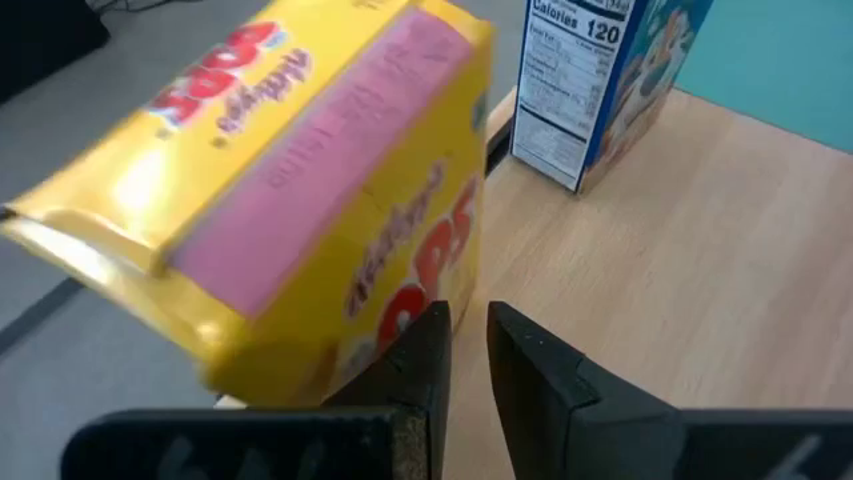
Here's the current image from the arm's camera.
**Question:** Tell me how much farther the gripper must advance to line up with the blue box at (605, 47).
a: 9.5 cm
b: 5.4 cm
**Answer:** b: 5.4 cm

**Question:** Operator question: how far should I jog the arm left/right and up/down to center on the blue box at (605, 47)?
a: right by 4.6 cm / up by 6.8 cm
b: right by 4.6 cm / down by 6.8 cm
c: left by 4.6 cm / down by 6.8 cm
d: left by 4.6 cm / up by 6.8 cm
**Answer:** a: right by 4.6 cm / up by 6.8 cm

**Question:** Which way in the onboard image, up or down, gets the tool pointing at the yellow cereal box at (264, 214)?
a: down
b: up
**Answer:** b: up

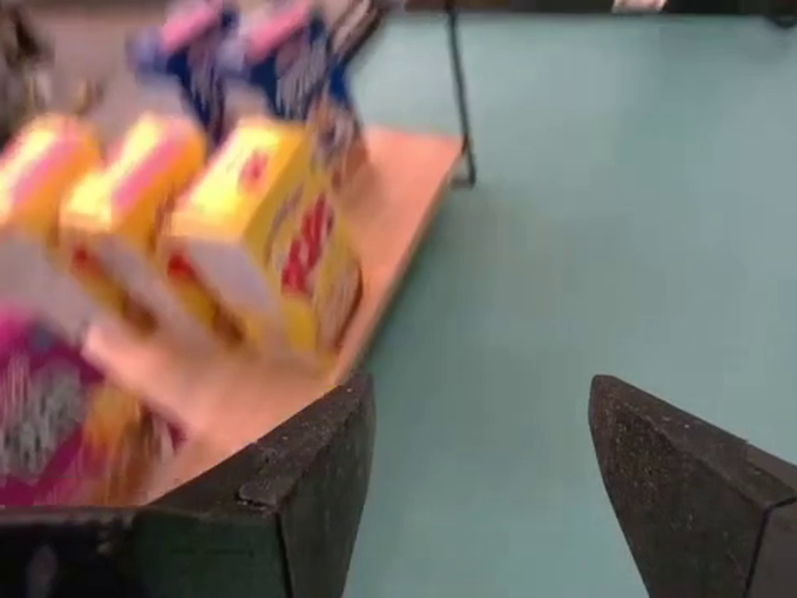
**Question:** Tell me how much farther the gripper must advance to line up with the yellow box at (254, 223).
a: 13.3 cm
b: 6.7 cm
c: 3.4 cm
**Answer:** a: 13.3 cm

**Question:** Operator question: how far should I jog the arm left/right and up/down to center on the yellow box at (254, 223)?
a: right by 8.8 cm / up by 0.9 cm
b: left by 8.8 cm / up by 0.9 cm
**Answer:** b: left by 8.8 cm / up by 0.9 cm

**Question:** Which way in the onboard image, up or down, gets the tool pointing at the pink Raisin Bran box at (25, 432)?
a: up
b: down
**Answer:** b: down

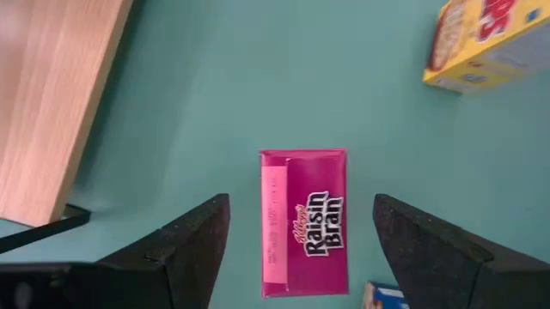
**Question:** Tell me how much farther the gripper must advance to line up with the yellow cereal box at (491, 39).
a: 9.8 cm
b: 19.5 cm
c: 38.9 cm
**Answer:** a: 9.8 cm

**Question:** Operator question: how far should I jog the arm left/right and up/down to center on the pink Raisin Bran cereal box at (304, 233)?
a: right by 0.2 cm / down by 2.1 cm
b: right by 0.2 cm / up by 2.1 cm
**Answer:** a: right by 0.2 cm / down by 2.1 cm

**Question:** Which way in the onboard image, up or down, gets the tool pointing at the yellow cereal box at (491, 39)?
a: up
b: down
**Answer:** a: up

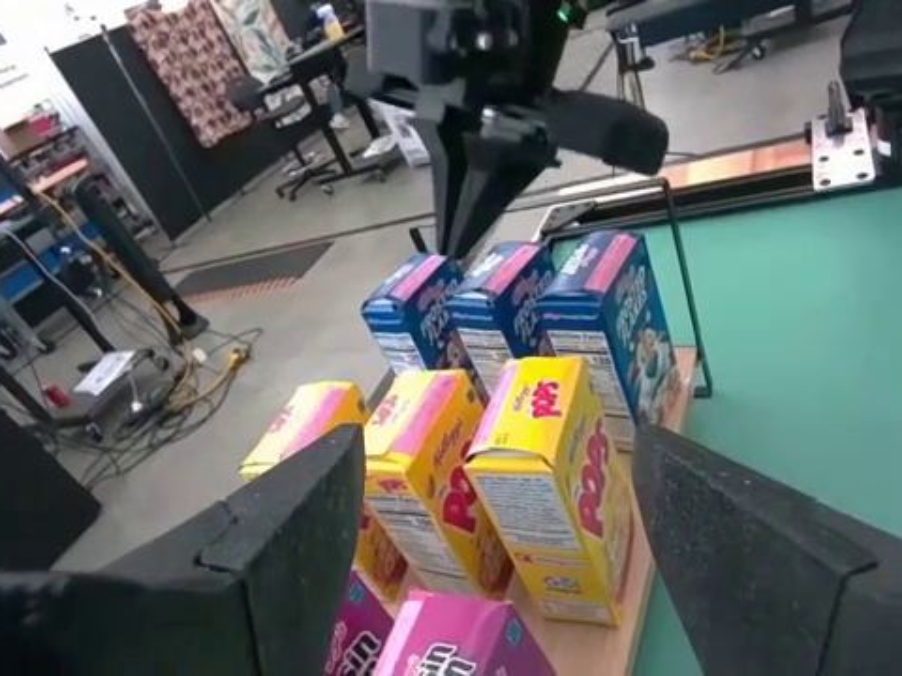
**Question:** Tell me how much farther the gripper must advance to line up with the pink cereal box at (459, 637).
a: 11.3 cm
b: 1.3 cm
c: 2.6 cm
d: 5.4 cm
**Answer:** d: 5.4 cm

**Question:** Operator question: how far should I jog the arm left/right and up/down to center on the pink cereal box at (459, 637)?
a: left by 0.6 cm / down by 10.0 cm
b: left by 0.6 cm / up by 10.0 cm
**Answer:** a: left by 0.6 cm / down by 10.0 cm

